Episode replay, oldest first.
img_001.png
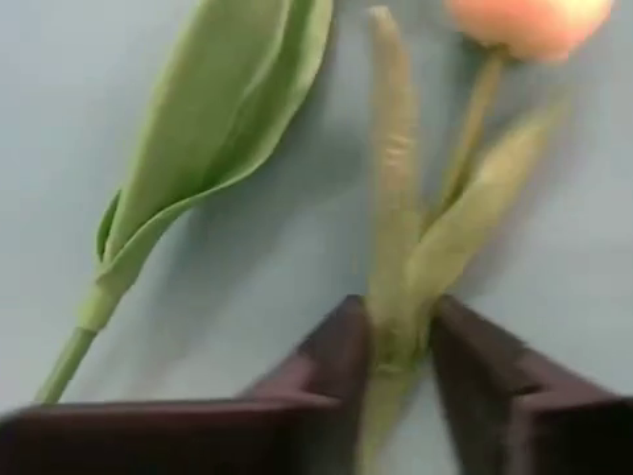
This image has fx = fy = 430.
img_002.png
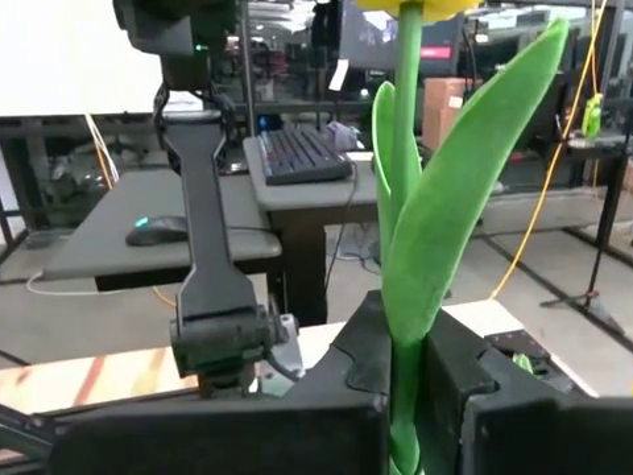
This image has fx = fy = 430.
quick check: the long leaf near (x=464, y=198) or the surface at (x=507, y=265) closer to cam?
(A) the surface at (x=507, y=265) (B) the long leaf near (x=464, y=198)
B
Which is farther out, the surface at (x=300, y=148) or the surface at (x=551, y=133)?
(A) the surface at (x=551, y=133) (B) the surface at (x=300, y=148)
A
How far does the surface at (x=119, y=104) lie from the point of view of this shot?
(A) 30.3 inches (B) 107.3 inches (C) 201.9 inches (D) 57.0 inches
B
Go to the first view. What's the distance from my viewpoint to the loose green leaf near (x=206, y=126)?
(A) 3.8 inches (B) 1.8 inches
A
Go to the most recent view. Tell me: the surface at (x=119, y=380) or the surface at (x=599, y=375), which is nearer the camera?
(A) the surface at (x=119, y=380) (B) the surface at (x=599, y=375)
A
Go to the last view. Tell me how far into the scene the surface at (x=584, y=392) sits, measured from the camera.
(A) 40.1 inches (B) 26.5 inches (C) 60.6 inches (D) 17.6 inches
D
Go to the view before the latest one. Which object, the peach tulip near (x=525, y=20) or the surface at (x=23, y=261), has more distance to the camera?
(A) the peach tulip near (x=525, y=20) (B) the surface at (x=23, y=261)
B
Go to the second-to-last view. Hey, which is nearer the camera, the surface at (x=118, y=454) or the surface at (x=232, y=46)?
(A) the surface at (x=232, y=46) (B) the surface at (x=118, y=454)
B
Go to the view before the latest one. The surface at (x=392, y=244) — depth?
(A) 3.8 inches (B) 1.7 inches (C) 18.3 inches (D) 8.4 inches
A
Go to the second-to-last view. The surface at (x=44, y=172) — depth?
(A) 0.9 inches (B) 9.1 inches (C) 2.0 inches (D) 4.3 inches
D
